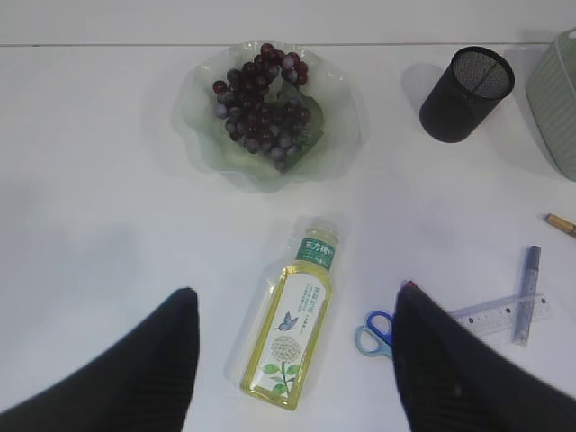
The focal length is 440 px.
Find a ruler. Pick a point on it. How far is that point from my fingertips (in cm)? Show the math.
Where the fingertips would meet: at (297, 317), depth ≈ 12.0 cm
Ruler: at (492, 317), depth ≈ 52.4 cm
Forward = object depth - fingertip depth = 52.4 - 12.0 = 40.4 cm
Right of the fingertips ≈ 23.7 cm
Down from the fingertips ≈ 10.5 cm
Straight-line distance = √(forward² + right² + down²) = √(40.4² + 23.7² + 10.5²) = 48.0 cm
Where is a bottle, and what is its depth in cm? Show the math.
Location: (281, 359)
Edge pixels: (270, 303), (323, 320)
Size in the image = √((323 - 270)² + (320 - 303)²) = 56 px
Physical size ≈ 5.7 cm
Depth = focal length × physical size / size in the image = 440 × 5.7 / 56 = 44.8 cm
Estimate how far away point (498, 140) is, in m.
0.64
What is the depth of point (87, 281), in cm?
50.0
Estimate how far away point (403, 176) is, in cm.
60.1
